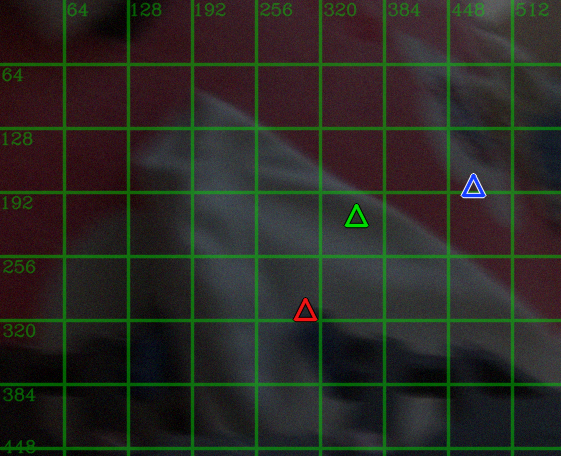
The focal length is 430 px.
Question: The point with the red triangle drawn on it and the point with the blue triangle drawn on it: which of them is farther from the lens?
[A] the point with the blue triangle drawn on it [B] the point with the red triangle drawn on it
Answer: [A] the point with the blue triangle drawn on it

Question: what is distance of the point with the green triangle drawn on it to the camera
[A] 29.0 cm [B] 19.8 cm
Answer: [B] 19.8 cm

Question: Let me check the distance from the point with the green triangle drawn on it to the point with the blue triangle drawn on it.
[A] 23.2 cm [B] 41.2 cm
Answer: [A] 23.2 cm

